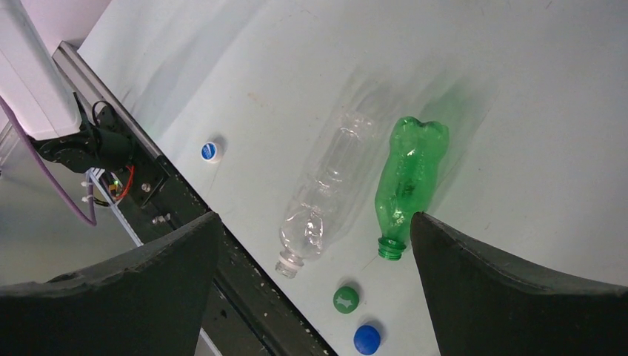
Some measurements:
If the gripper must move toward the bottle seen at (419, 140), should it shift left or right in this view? right
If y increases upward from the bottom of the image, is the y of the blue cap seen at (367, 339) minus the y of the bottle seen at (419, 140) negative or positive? negative
